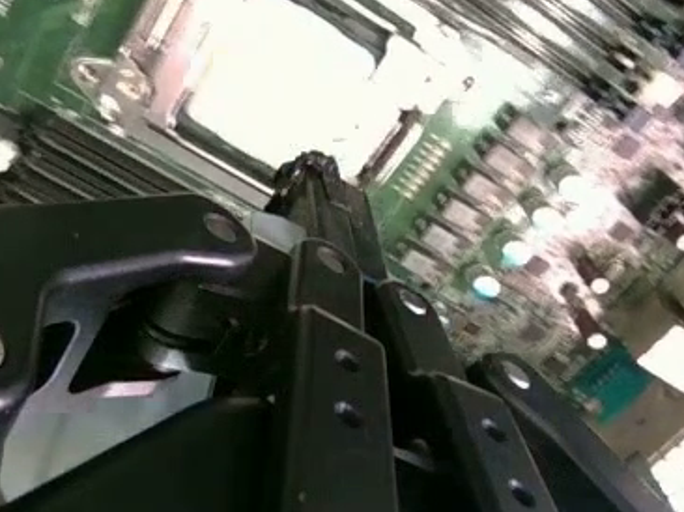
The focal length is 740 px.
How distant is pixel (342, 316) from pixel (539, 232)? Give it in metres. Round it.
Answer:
About 0.15 metres, straight-line.
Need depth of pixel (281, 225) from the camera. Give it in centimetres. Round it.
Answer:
The camera is 14 centimetres from pixel (281, 225).
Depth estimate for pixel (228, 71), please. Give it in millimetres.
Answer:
206 millimetres or so.
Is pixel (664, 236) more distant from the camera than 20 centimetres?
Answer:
yes
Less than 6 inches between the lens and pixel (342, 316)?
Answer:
yes
